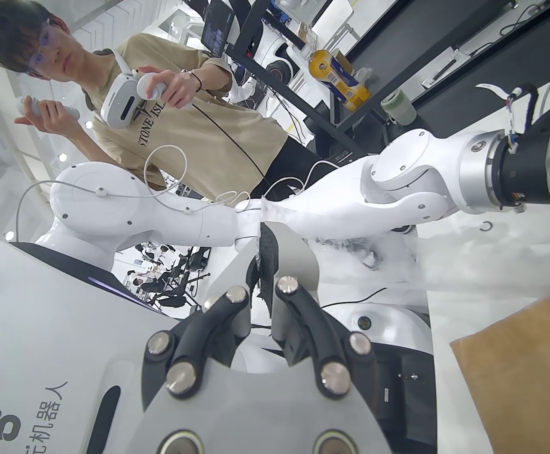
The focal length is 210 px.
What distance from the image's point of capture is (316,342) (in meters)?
0.06

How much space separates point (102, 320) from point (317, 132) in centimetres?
129.2

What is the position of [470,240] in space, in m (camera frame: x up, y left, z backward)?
(-0.021, -0.339, -0.332)

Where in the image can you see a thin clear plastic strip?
(266,215)

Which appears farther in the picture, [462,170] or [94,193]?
[94,193]

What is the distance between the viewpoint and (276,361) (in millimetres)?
457

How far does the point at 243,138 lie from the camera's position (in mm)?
630

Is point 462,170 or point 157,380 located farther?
point 462,170

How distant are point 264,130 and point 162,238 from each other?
471 millimetres

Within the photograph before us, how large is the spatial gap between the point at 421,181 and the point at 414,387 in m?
0.66

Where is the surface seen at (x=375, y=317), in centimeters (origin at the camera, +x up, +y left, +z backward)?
(-29.2, -33.3, -65.2)

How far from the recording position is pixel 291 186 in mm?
771

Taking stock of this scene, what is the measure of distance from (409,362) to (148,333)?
0.70m

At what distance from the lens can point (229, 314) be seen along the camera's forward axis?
0.246 ft

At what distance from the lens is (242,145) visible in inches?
24.90

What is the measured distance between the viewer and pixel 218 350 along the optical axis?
0.07 metres

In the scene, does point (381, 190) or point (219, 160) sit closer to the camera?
point (381, 190)

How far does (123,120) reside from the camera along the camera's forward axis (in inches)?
21.77
